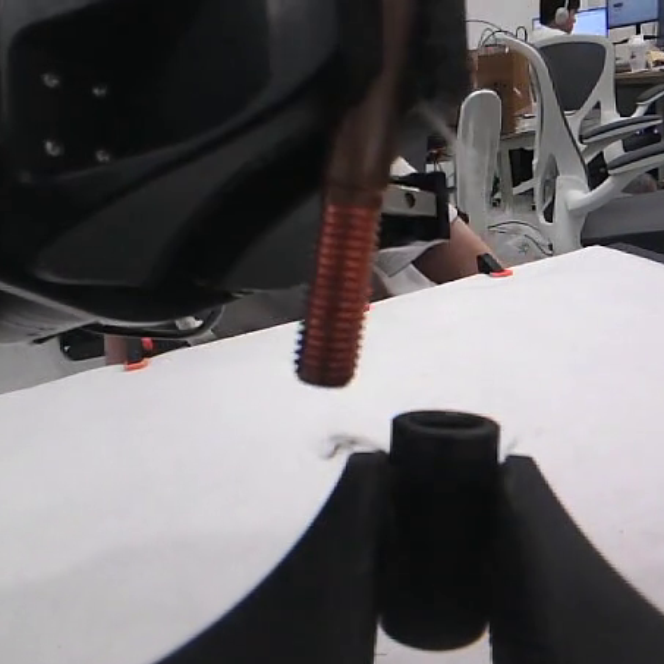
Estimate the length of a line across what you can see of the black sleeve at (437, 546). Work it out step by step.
Real span ≈ 3.4 cm
Endpoints: (427, 650), (452, 413)
Span in the image = √((452 − 427)² + (650 − 413)²) = 238 px
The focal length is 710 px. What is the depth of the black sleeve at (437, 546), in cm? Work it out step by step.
Distance = focal length × real span ÷ span in the image = 710 × 3.4 ÷ 238 = 10.1 cm
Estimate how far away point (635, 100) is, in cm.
337.1
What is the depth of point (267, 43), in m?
0.093
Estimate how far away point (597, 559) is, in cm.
8.9
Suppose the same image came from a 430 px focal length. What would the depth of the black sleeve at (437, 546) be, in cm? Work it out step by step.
Distance = focal length × real span ÷ span in the image = 430 × 3.4 ÷ 238 = 6.1 cm
